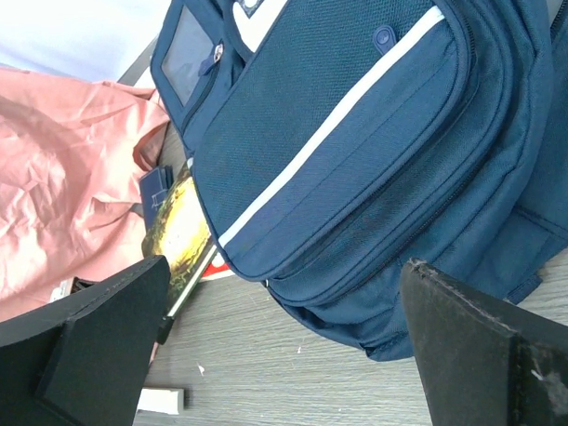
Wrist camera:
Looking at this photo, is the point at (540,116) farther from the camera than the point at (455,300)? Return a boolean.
true
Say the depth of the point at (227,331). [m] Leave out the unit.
0.512
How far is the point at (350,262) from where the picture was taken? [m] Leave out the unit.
0.265
